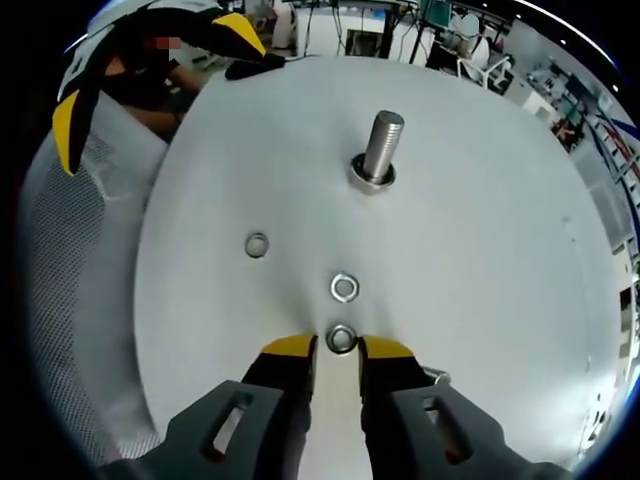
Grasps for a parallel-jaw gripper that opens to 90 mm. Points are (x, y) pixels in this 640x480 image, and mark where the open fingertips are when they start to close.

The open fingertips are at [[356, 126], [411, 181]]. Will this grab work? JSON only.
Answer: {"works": true}

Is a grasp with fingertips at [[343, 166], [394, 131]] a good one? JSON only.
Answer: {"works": true}

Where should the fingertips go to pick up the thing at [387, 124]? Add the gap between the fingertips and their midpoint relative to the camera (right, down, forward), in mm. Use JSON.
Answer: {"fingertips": [[343, 141], [416, 163]], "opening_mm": 54, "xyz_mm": [36, -65, 136]}

